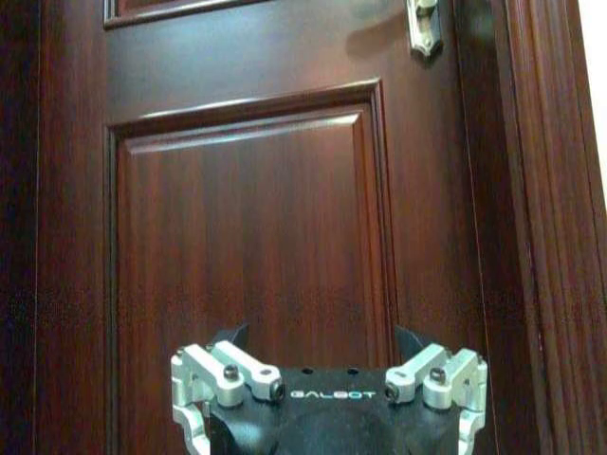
**Looking at this photo, what's the depth of the door panel at (248, 246)? I need it in metres.**
Around 0.47 m

**What's the depth to the spot at (99, 195)? I need it in metres.**
Around 0.49 m

**How far is the spot at (358, 302) from where the picture was taken? I need it in metres.**
Around 0.44 m

